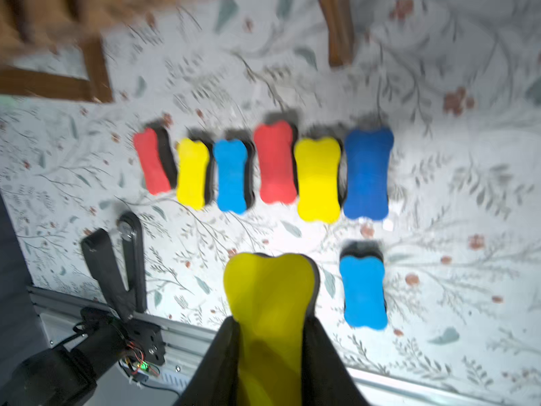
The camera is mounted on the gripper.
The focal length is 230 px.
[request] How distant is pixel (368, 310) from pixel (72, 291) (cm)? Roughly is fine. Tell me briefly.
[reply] As the crow flies, pixel (72, 291) to pixel (368, 310) is 53 cm.
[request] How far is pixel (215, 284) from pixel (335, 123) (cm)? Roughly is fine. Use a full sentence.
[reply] Taking depth into account, pixel (215, 284) and pixel (335, 123) are 24 cm apart.
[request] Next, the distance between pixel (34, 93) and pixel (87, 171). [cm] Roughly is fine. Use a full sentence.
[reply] In the real scene, pixel (34, 93) and pixel (87, 171) are separated by 14 cm, point to point.
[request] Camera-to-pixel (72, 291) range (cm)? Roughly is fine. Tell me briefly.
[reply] Pixel (72, 291) is at a depth of 45 cm.
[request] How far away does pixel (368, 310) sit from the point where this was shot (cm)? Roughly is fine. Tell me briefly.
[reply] The depth at pixel (368, 310) is 21 cm.
